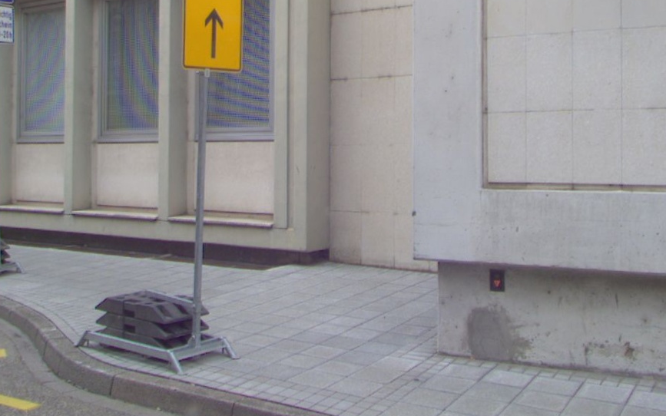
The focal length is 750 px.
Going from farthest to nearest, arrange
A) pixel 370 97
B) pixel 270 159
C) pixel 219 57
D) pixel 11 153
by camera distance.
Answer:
pixel 11 153, pixel 270 159, pixel 370 97, pixel 219 57

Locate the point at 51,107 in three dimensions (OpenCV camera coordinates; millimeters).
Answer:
(-4549, -1559, 11924)

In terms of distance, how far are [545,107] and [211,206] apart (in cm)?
606

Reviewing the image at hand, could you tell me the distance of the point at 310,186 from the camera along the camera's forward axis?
915cm

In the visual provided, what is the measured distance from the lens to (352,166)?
30.8 ft

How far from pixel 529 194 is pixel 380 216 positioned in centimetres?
412

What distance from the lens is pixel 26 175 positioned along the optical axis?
12293 mm

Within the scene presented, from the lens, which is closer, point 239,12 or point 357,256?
point 239,12

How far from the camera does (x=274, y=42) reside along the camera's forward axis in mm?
9637

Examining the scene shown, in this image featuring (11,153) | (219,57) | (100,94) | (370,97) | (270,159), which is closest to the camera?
(219,57)

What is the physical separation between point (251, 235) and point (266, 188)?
661 millimetres

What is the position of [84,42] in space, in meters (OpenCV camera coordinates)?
(-3.81, -2.44, 11.27)

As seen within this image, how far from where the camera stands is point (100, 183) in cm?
1142

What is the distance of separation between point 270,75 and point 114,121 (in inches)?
123

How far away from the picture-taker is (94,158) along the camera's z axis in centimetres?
1147

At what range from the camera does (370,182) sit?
9276 mm

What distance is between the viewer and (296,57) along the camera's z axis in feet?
29.8

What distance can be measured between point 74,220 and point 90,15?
3.02 metres

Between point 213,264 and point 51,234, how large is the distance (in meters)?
3.71

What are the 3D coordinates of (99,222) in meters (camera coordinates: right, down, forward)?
(-3.44, 0.19, 11.00)

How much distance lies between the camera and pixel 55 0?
11817mm

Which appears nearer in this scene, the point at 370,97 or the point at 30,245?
the point at 370,97

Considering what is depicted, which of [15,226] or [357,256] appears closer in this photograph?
[357,256]
